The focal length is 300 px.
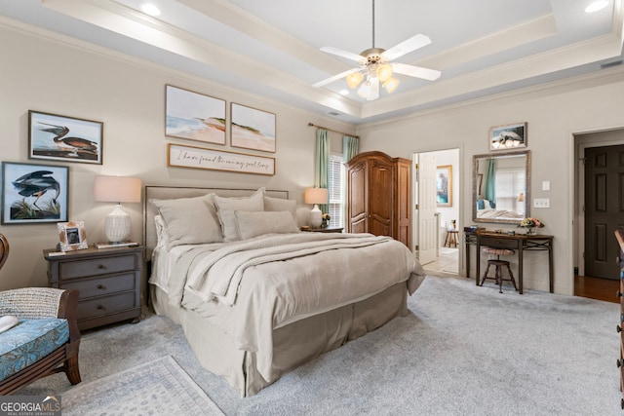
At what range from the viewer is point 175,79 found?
3.67m

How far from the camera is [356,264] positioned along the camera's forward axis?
2410 millimetres

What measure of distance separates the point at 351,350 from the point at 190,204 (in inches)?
86.9

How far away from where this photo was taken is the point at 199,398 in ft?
5.89

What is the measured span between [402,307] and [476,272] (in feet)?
6.42

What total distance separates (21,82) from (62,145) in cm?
62

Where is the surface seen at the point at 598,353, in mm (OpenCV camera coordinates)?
(2277, 1156, 2361)

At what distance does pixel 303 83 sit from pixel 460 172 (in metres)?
2.89

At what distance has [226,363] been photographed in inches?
76.9

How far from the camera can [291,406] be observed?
173cm

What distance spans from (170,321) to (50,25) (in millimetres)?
3013

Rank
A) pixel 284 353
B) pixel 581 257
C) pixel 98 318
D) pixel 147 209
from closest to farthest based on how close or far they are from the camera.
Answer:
1. pixel 284 353
2. pixel 98 318
3. pixel 147 209
4. pixel 581 257

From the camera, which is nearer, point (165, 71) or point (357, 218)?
point (165, 71)

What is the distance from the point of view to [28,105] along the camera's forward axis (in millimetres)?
2764

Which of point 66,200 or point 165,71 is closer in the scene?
point 66,200

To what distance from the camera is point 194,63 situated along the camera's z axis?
3.48m

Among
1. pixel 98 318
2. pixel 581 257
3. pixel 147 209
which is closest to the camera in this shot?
pixel 98 318

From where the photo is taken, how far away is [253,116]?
4.46 meters

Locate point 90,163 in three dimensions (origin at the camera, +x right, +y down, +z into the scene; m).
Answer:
(-2.30, -0.47, 3.08)

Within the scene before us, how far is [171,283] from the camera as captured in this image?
2.55 metres

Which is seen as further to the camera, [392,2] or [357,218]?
[357,218]

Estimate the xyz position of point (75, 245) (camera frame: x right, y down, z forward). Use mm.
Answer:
(-2160, 347, 2711)

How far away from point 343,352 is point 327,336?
191mm
